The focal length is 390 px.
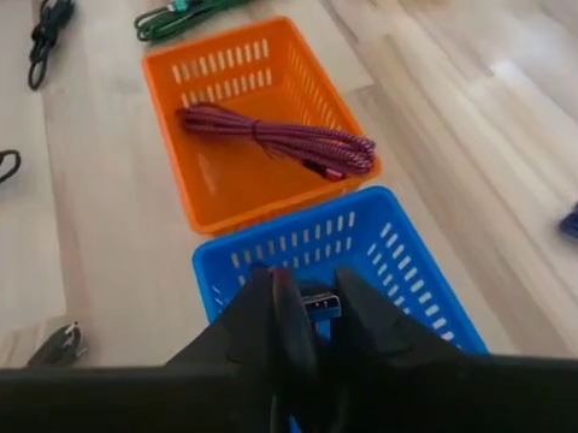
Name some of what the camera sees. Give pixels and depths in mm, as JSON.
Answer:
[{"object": "orange basket", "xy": [226, 181], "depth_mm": 285}]

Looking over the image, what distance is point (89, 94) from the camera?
1.083 ft

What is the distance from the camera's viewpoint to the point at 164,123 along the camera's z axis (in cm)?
23.8

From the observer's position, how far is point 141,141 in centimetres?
30.6

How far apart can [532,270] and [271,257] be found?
0.169m

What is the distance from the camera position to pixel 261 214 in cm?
21.2

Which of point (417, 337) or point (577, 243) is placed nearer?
point (417, 337)

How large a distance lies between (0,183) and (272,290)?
0.986ft

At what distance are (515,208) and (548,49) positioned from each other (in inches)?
6.75

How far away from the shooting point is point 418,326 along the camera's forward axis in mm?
73

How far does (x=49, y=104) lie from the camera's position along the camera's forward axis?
326mm

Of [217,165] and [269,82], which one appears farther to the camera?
[269,82]

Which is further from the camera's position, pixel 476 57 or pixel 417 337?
pixel 476 57

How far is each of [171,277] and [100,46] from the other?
0.824 feet

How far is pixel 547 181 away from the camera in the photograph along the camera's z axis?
290 millimetres

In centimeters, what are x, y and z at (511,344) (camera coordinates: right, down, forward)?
(12.9, 7.5, 23.7)

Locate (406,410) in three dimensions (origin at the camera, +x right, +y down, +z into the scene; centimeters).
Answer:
(1.6, 2.7, 5.5)

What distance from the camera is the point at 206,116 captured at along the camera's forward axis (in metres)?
0.282
